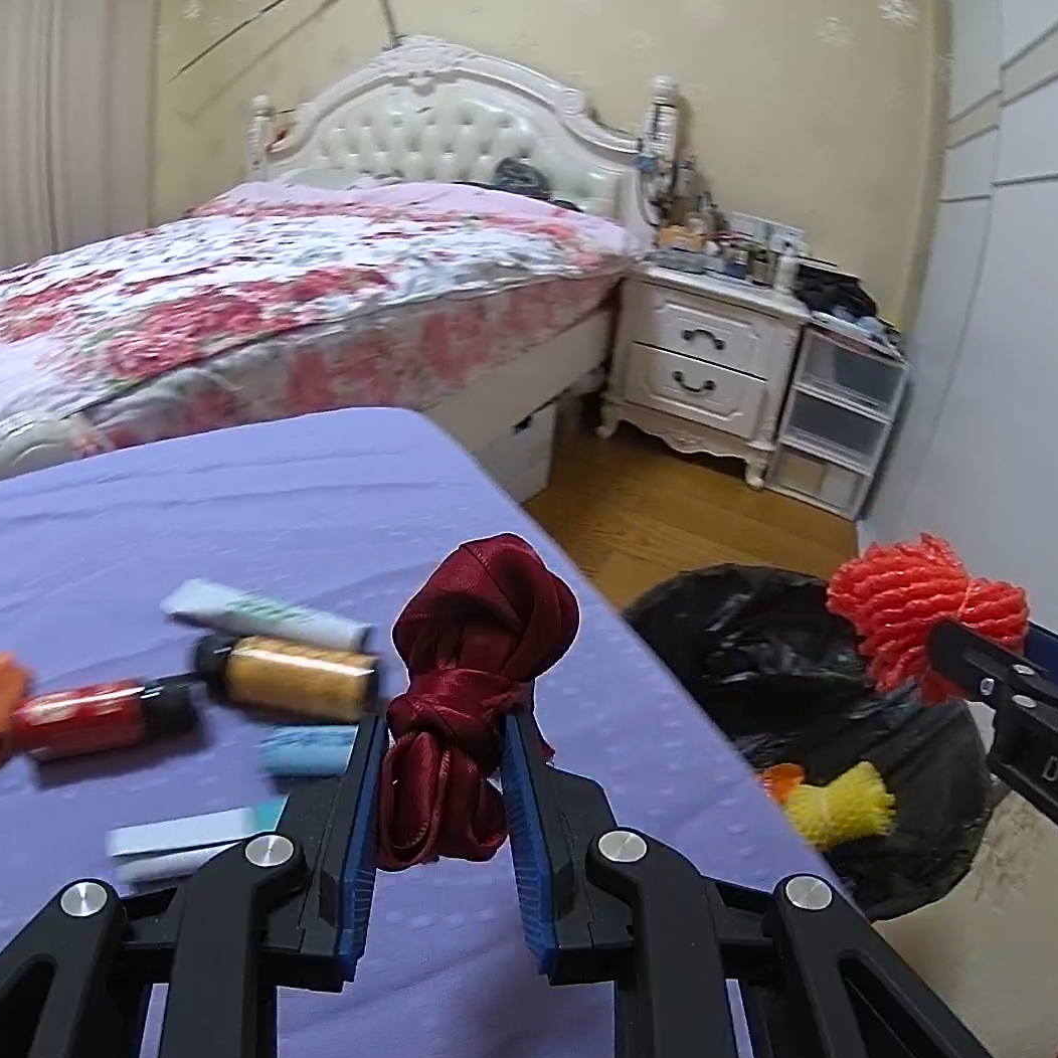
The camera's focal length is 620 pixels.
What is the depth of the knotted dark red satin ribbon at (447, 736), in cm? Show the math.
Actual size ~ 6.8 cm
Endpoints: (401, 870), (517, 537)
Size in pixels = sqrt((517 - 401)**2 + (870 - 537)**2) = 353 px
Depth = focal length * actual size / size in pixels = 620 * 6.8 / 353 = 11.9 cm
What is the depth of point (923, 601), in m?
0.161
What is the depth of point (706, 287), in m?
1.436
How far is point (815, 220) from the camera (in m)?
1.472
